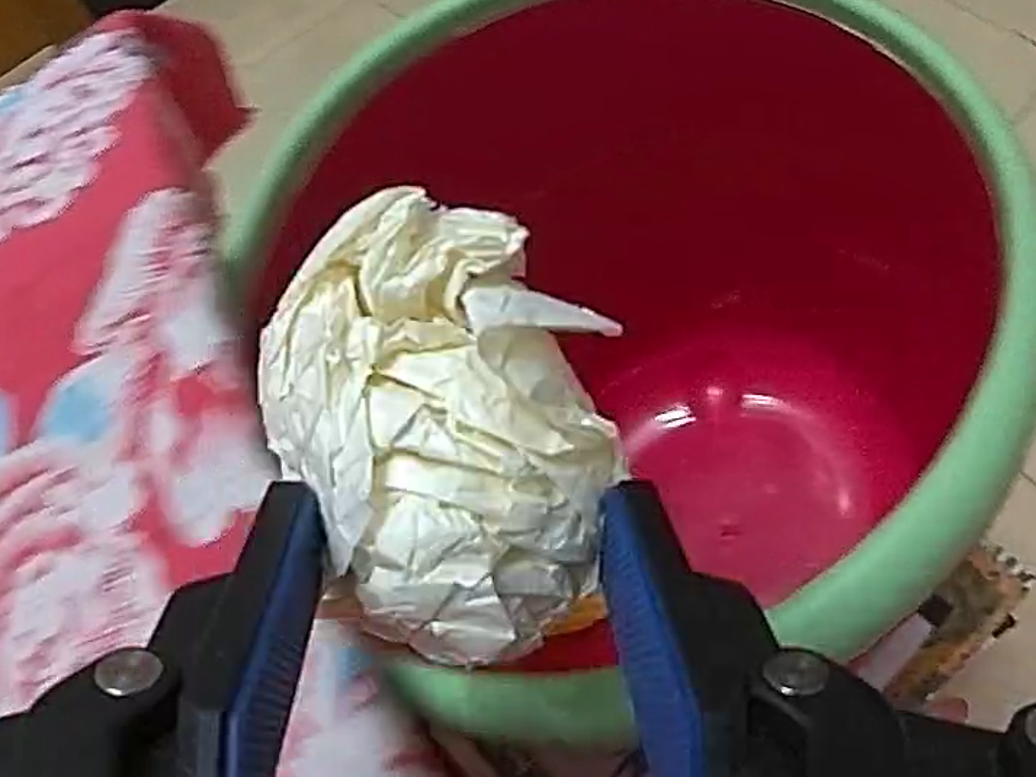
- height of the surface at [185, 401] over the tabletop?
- 0.0 cm.
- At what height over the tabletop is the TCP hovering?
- 3.9 cm.
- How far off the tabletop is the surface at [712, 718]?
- 7.1 cm.
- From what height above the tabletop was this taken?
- 15.4 cm.
